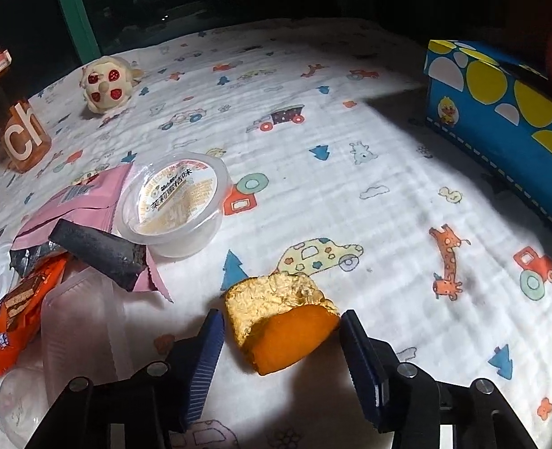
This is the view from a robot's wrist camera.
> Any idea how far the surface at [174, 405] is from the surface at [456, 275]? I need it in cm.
Looks like 14 cm.
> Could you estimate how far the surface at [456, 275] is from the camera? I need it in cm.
Estimated at 13 cm.
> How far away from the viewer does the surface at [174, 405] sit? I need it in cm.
6 cm from the camera.
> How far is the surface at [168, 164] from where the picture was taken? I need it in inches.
Roughly 6 in from the viewpoint.
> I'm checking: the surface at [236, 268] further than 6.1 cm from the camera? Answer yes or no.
yes
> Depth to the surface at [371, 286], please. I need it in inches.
It's roughly 5 in from the lens.
